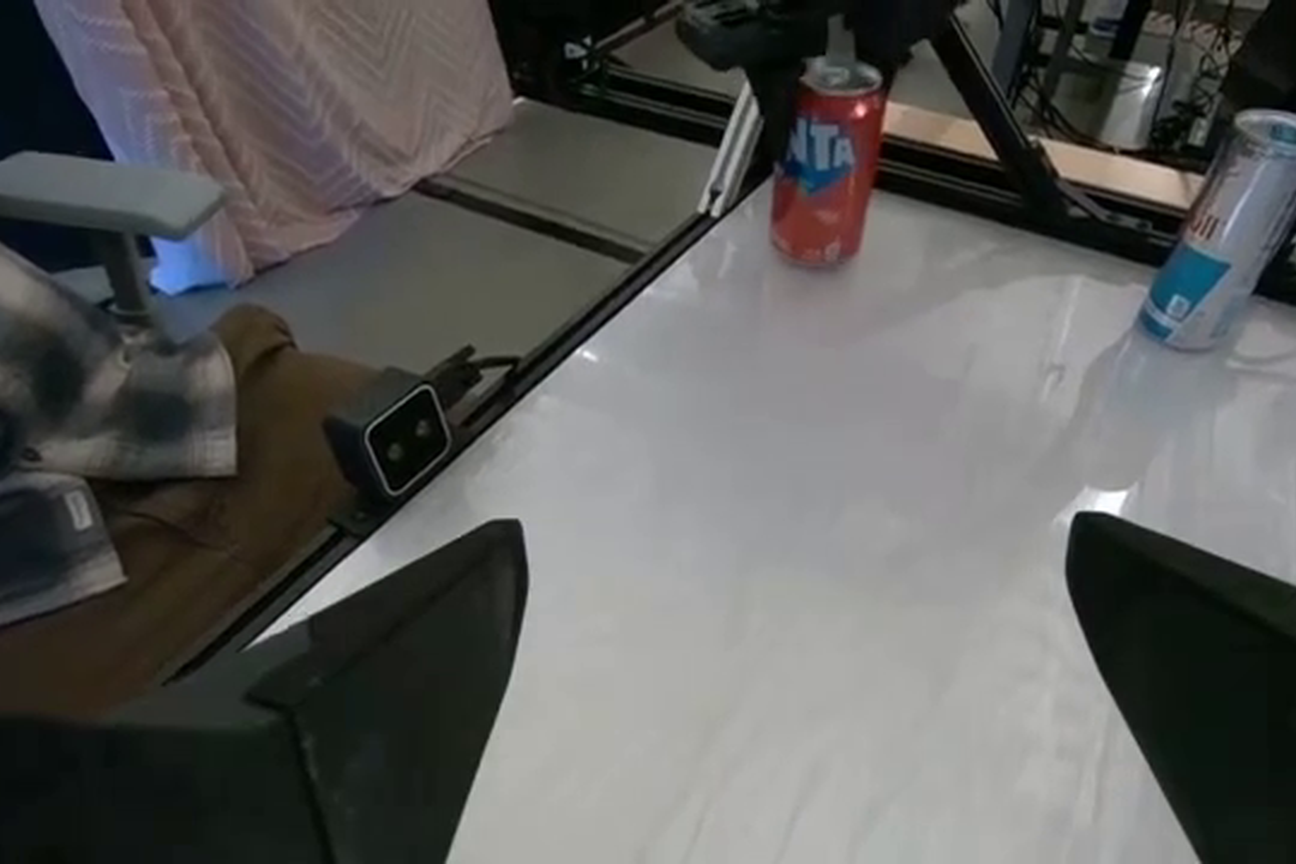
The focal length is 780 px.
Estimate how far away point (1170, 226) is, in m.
0.58
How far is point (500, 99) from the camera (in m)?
2.67
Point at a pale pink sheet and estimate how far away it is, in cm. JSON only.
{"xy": [315, 99], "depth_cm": 198.8}
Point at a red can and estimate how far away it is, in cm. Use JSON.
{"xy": [822, 183], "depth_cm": 51.4}
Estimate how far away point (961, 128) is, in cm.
68.9
